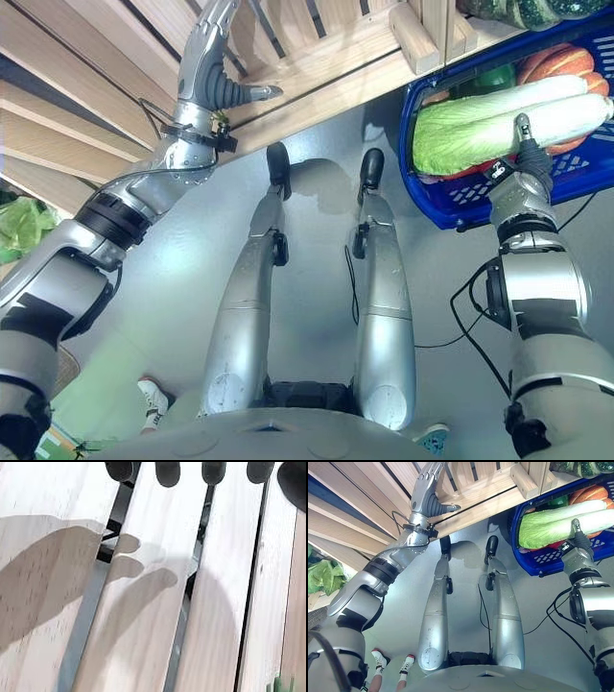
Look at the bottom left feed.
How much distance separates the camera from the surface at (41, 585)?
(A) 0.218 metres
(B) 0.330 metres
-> A
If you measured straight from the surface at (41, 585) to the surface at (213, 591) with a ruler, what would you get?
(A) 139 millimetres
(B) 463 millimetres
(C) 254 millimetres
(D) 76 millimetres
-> A
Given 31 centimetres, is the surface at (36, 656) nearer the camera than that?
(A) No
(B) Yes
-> B
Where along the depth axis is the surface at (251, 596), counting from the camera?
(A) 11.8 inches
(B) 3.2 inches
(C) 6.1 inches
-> A
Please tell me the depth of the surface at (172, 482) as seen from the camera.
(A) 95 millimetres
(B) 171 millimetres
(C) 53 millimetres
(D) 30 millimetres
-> B
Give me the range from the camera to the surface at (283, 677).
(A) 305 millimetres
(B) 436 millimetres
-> A
